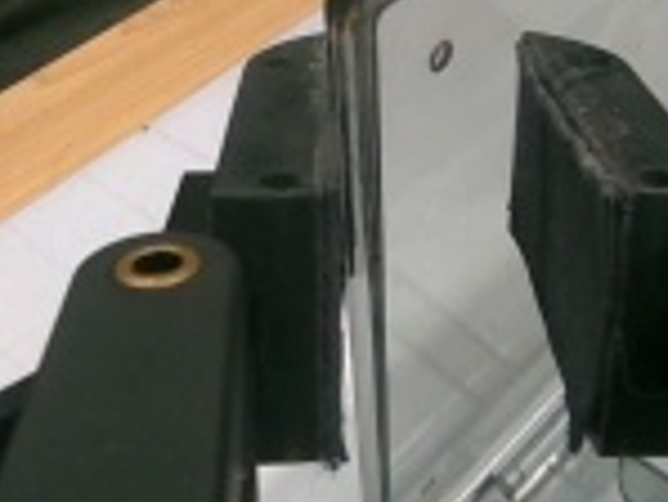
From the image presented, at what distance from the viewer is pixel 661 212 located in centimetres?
8.1

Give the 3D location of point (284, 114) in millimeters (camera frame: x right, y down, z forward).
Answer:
(-5, -14, 97)

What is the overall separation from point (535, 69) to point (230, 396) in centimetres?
5.9

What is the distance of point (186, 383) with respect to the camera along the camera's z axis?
0.214ft

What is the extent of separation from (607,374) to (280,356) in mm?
30

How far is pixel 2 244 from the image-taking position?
315 millimetres

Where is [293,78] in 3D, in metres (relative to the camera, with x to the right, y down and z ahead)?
(-0.004, -0.019, 0.105)

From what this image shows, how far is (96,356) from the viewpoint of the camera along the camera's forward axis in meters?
0.068

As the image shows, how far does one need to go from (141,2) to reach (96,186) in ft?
4.989

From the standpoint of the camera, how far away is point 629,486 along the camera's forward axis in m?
0.214

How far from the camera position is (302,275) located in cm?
8.3

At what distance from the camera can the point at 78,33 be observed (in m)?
1.709

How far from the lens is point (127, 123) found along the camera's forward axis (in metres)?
0.381

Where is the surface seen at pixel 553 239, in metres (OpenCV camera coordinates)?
(0.023, -0.001, 0.099)

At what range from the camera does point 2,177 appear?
1.209ft
